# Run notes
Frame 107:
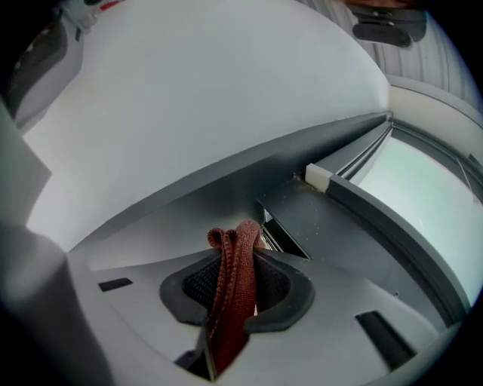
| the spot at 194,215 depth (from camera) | 0.118 m |
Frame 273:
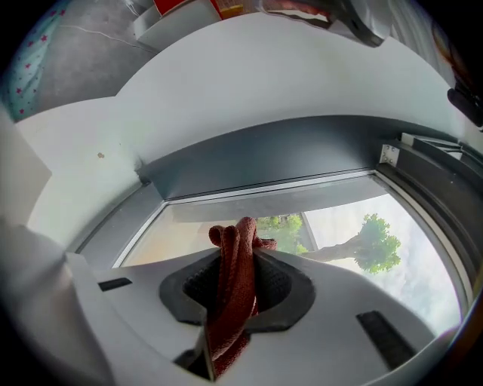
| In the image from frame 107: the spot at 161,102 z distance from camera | 0.084 m |
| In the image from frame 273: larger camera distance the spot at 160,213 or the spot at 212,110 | The spot at 160,213 |
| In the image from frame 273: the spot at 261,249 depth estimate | 0.097 m |
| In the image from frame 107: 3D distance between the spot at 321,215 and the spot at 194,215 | 0.135 m |
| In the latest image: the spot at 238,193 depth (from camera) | 0.254 m |
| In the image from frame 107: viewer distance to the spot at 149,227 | 0.100 m |
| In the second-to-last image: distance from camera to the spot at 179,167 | 0.126 m |
